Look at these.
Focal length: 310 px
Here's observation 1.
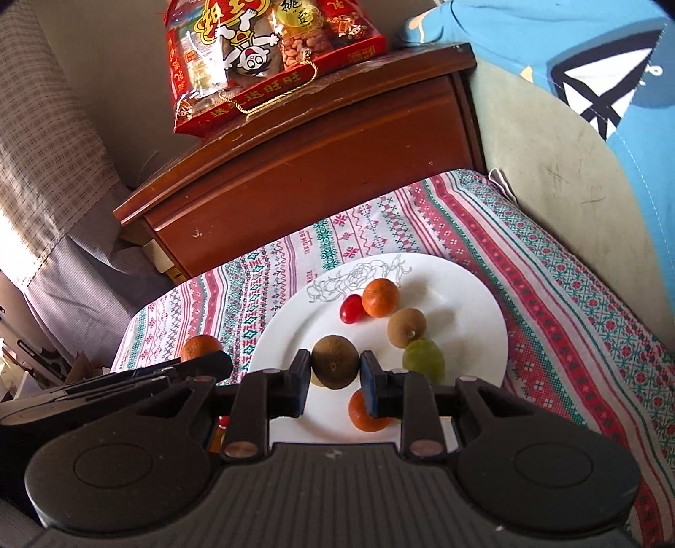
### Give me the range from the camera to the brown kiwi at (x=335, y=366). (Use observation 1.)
13.7 cm

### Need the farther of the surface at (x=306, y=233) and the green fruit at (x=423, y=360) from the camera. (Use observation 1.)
the surface at (x=306, y=233)

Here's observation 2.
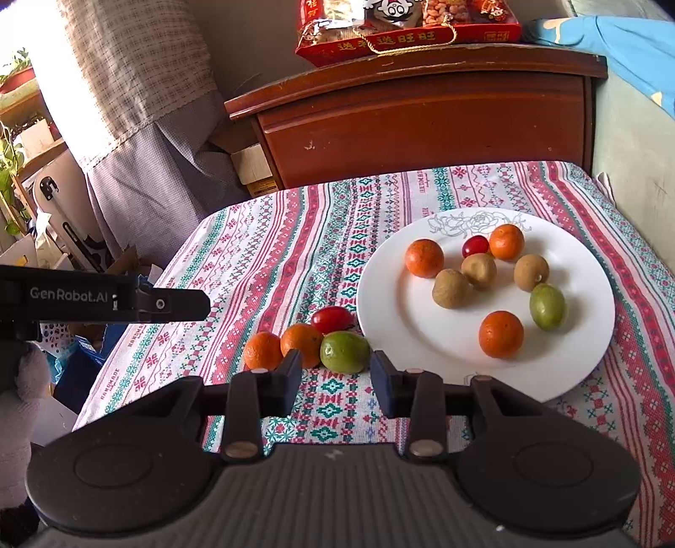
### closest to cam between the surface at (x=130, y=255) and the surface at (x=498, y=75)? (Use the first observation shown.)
the surface at (x=498, y=75)

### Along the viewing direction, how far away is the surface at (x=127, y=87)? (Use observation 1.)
55.4 cm

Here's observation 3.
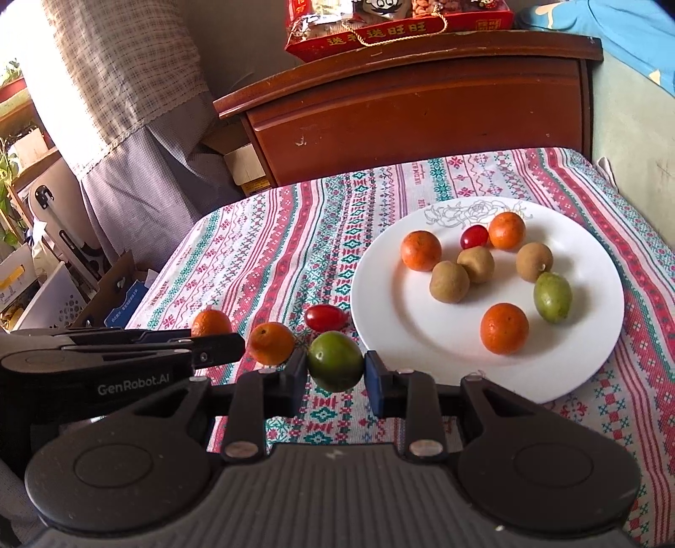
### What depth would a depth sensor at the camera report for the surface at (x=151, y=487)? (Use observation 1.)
4.0 cm

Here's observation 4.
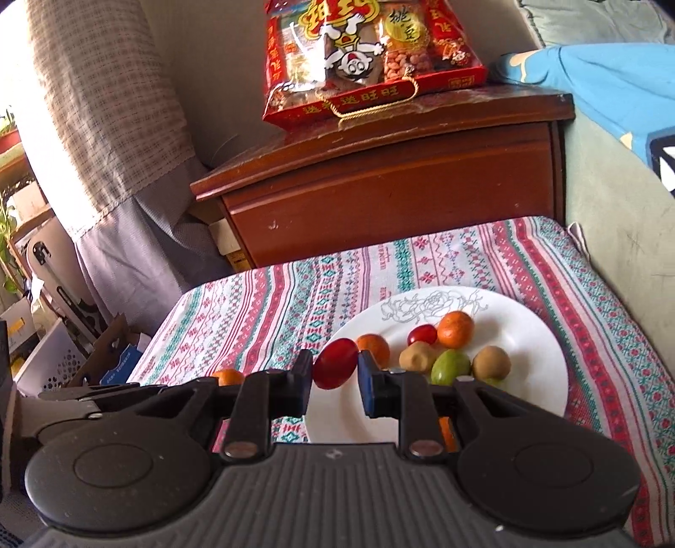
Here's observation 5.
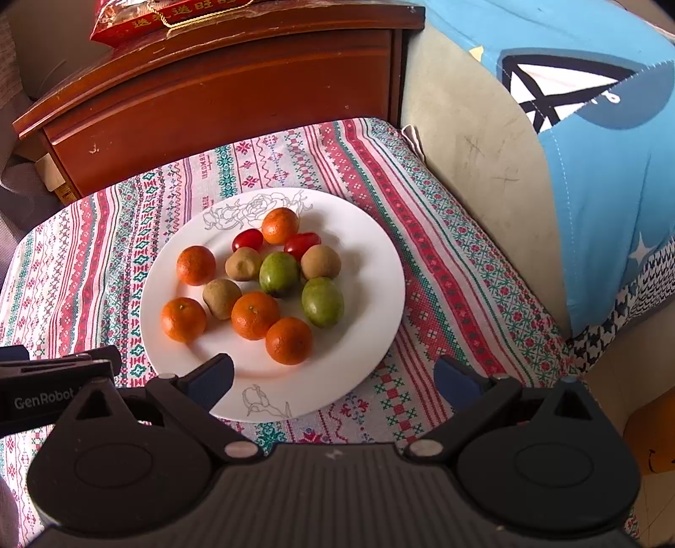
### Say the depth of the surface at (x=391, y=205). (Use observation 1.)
36.0 cm

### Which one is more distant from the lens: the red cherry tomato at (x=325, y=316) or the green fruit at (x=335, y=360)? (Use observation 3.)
the red cherry tomato

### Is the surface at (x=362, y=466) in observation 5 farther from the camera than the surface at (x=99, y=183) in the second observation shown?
no

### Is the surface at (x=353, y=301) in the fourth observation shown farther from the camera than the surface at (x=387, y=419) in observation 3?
yes

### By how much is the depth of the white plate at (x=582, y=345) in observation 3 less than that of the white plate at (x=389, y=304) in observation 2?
9.2 cm

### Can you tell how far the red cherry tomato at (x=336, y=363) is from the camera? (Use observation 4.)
13.8 cm

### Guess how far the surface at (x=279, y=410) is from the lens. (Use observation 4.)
9.4 cm

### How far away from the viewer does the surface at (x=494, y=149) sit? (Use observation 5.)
21.7 cm

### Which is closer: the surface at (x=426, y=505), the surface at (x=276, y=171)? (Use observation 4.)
the surface at (x=426, y=505)

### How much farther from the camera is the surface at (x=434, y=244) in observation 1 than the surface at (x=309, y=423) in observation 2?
10.7 cm

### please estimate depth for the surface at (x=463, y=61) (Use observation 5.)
20.7 cm

